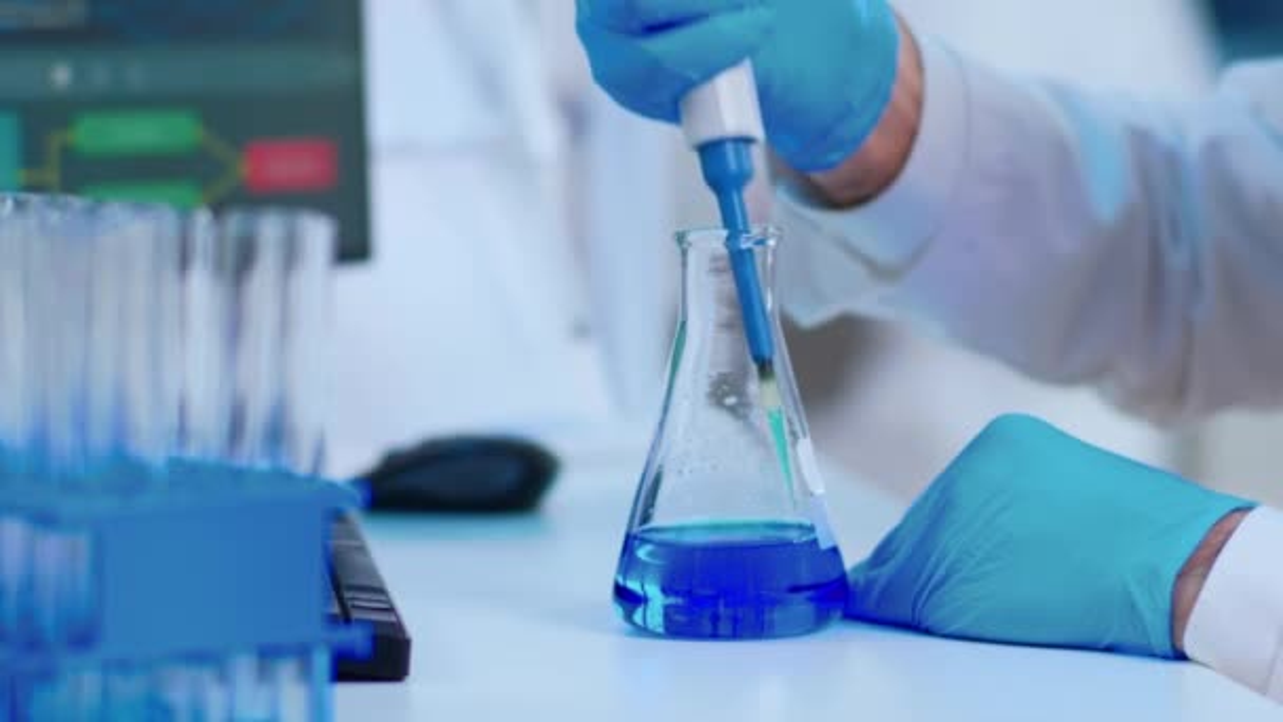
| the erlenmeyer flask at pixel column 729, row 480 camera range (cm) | 92.6 |
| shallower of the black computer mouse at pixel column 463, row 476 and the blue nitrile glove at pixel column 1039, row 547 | blue nitrile glove |
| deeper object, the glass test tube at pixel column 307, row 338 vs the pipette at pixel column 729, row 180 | pipette |
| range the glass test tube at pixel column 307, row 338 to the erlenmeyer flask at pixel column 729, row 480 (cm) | 23.2 |
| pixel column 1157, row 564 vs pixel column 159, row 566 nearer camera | pixel column 159, row 566 |
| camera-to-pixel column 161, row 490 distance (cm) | 71.5 |
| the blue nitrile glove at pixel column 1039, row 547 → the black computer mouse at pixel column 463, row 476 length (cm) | 37.3 |
